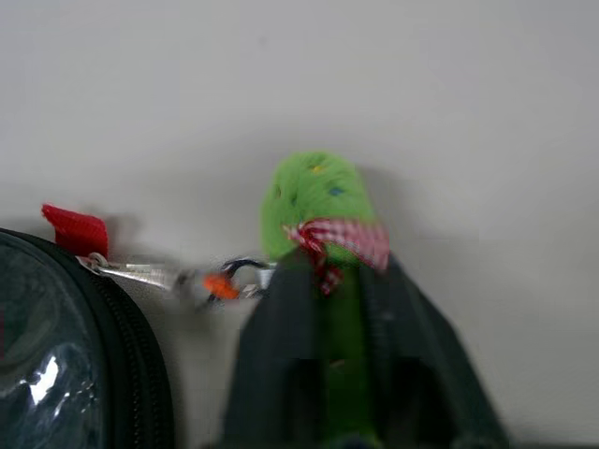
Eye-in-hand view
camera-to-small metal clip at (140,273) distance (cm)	12.0
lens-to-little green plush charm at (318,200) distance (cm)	9.5
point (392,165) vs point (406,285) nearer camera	point (406,285)
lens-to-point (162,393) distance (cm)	10.2
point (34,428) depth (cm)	10.0
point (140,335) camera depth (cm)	10.6
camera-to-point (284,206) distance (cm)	9.9
